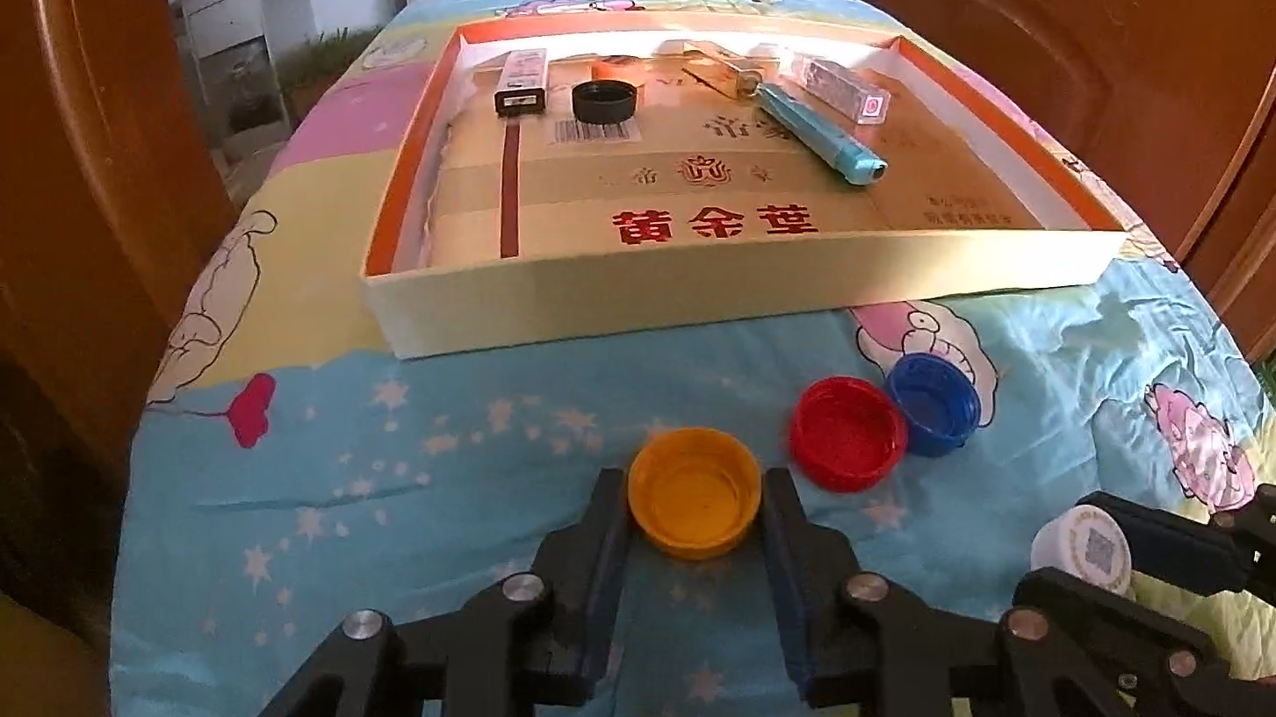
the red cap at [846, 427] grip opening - 3.1 cm.
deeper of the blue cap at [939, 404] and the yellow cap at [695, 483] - The blue cap.
